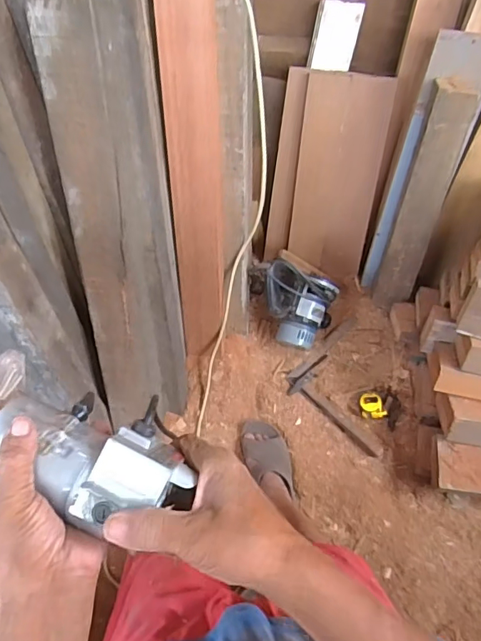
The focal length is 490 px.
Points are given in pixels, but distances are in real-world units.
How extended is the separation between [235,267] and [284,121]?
42.4 centimetres

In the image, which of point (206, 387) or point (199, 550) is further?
point (206, 387)

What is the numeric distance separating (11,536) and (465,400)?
105.4 centimetres

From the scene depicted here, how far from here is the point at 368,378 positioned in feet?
4.452

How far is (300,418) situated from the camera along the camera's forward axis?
1298 millimetres

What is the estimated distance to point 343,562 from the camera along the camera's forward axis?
738 millimetres

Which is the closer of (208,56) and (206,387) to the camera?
(208,56)

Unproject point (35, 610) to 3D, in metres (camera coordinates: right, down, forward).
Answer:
(-0.135, 0.191, 0.321)

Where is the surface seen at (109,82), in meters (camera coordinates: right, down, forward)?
(-0.223, -0.403, 0.825)

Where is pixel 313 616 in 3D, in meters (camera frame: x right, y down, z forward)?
(0.049, 0.196, 0.323)

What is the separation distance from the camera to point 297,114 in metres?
1.287

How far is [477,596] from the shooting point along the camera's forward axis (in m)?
1.139

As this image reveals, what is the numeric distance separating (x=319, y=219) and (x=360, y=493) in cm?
77.0

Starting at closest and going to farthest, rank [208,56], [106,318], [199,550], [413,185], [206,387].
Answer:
[199,550], [208,56], [106,318], [413,185], [206,387]

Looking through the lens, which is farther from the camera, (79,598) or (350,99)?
(350,99)

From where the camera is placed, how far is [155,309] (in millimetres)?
1124

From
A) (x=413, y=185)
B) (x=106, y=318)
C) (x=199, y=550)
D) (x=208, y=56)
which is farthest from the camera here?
(x=413, y=185)

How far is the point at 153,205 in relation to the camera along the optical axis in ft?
3.378

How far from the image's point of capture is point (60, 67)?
0.805 meters

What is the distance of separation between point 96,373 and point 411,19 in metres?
1.123

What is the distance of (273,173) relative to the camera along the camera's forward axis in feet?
4.593

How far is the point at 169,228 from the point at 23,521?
0.904 m

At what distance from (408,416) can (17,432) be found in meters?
1.126
